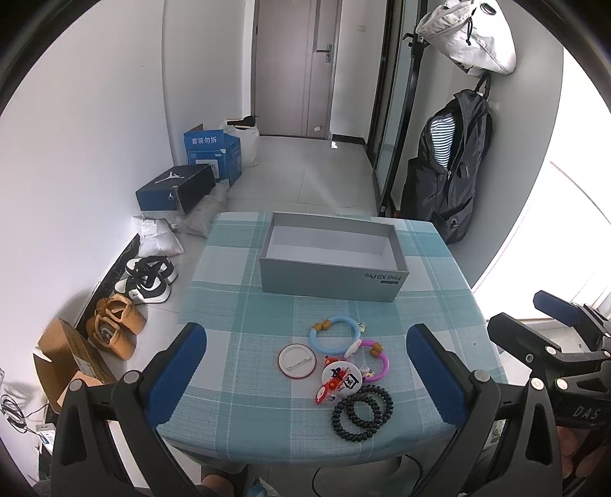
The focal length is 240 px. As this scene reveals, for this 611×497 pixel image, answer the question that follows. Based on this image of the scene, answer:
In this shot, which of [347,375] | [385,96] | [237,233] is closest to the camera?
[347,375]

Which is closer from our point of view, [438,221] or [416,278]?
[416,278]

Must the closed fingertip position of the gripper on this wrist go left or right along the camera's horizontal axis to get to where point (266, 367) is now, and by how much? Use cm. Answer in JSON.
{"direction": "left", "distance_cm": 4.2}

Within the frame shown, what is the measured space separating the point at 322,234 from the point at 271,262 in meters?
0.115

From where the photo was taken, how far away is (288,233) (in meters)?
0.355

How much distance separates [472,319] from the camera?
0.286 meters

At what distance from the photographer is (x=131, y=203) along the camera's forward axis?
828 millimetres

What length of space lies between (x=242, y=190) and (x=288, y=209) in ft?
1.166

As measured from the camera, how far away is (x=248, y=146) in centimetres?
144.7

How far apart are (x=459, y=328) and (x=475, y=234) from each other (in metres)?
0.374

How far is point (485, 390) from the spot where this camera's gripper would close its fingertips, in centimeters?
9.9

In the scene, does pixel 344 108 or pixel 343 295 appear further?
pixel 344 108

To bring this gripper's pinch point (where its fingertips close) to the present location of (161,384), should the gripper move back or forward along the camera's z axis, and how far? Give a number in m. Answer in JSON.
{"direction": "back", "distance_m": 0.069}

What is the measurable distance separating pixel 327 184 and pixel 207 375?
4.698ft

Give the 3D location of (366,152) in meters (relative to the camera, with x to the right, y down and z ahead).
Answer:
(0.590, -1.050, 2.059)

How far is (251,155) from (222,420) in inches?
64.39

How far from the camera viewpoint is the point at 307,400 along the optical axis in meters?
0.213

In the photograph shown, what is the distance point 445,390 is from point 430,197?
582 mm

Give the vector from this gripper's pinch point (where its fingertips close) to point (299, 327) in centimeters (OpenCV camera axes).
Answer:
(-0.7, 4.5, 14.7)

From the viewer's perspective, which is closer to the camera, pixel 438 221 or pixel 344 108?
pixel 438 221

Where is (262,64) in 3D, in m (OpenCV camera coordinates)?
(-0.428, -1.983, 1.742)

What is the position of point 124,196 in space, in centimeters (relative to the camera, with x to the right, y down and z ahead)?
(-78.9, -28.0, 77.8)

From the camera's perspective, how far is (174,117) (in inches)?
39.95

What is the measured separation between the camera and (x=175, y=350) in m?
0.078

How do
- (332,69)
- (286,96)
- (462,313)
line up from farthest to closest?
(286,96)
(332,69)
(462,313)

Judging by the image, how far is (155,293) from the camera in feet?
2.339

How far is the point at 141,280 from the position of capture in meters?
0.713
